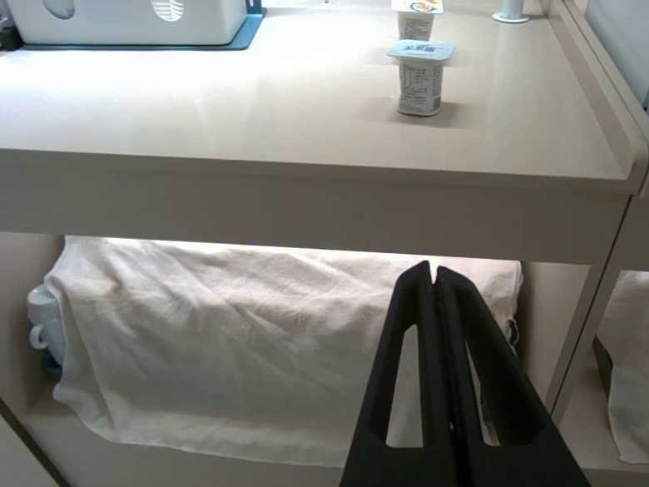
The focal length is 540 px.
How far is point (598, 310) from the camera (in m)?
0.600
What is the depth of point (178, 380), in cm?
86.9
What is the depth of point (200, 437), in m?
0.849
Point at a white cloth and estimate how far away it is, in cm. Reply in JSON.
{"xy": [221, 334], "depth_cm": 82.8}
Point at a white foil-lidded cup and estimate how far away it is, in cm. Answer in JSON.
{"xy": [421, 55], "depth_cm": 53.0}
